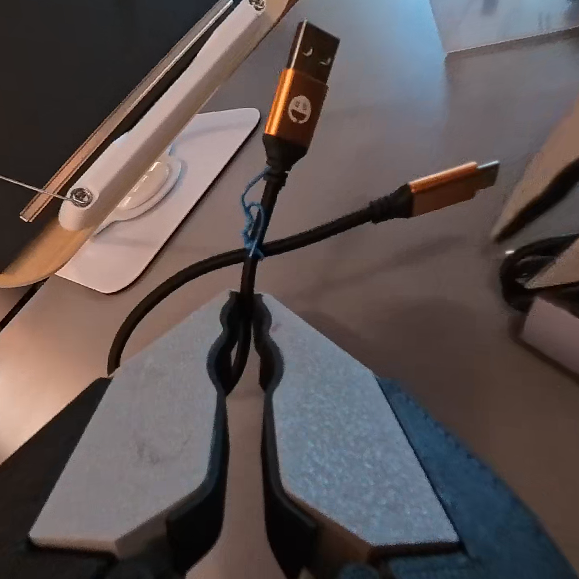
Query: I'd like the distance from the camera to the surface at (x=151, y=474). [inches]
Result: 2.7 inches
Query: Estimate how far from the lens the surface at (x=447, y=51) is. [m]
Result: 0.356 meters
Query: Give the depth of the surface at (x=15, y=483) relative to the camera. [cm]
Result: 6.5 centimeters
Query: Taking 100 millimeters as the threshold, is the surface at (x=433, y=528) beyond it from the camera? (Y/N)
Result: N
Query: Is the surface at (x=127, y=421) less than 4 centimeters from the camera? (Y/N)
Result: N
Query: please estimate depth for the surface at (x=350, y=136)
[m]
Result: 0.346 meters
